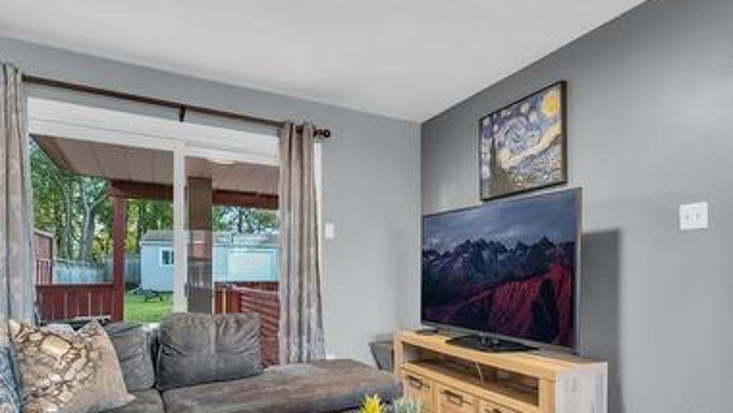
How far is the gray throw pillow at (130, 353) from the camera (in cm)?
223.8
